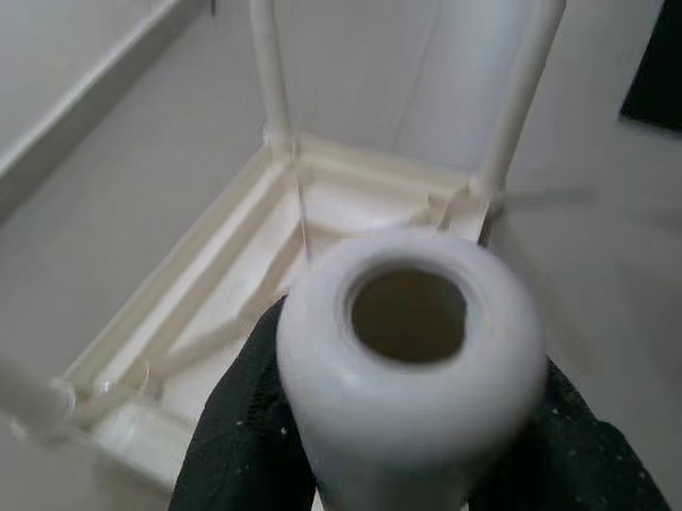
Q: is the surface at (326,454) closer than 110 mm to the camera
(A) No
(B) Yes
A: B
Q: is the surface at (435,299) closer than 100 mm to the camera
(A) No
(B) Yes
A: B
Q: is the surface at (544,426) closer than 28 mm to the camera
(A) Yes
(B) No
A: B
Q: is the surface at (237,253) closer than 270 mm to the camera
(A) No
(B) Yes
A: A
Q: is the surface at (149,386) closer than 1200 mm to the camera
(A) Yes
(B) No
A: A
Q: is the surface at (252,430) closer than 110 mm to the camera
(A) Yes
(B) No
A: A
